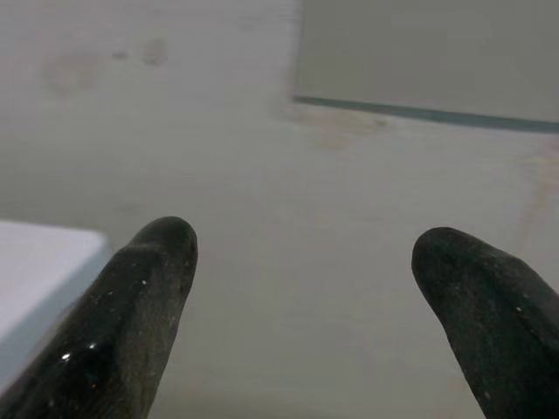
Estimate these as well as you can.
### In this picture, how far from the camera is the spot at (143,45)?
Estimated at 0.381 m.

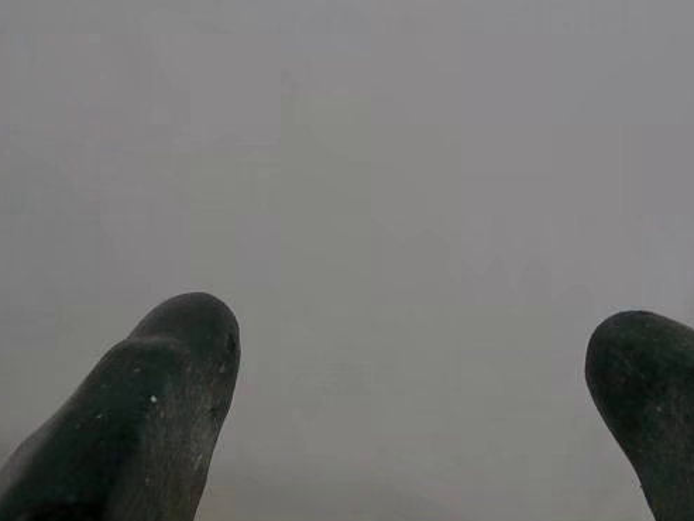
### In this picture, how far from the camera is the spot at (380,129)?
Estimated at 0.253 m.

